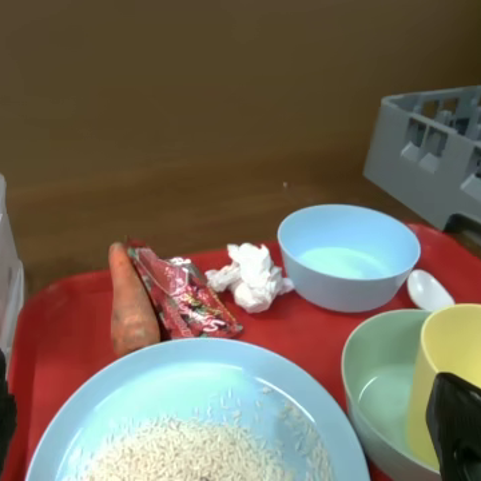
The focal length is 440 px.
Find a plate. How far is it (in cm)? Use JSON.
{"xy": [215, 380], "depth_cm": 30.2}
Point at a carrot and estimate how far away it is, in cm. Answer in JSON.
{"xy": [135, 333], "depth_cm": 30.6}
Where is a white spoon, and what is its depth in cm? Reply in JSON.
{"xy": [429, 294], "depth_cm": 36.7}
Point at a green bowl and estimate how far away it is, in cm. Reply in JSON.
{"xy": [382, 345], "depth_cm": 29.9}
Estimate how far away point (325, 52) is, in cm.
64.1
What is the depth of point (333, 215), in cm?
42.3
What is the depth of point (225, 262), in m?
0.41
